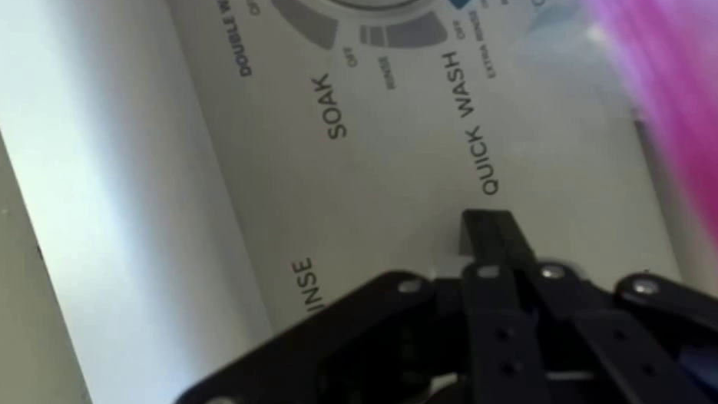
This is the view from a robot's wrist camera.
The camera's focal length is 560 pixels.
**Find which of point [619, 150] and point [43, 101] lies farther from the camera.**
point [619, 150]

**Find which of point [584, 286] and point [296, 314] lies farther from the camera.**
point [296, 314]

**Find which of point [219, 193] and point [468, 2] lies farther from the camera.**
point [468, 2]

